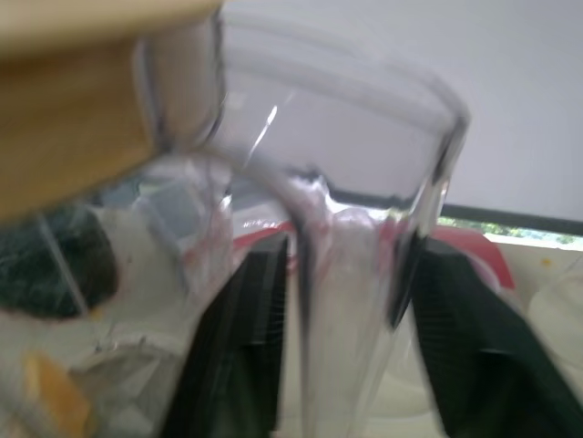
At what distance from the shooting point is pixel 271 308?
0.068 metres

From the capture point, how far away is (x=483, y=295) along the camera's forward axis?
0.072 metres

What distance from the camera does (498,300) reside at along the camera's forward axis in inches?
2.84

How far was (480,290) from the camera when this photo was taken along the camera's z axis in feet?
0.240

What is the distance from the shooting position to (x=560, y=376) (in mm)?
65

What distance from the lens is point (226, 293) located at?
0.228 ft

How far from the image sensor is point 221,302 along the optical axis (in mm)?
68

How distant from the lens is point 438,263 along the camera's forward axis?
0.255 ft

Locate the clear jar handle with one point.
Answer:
(351,302)
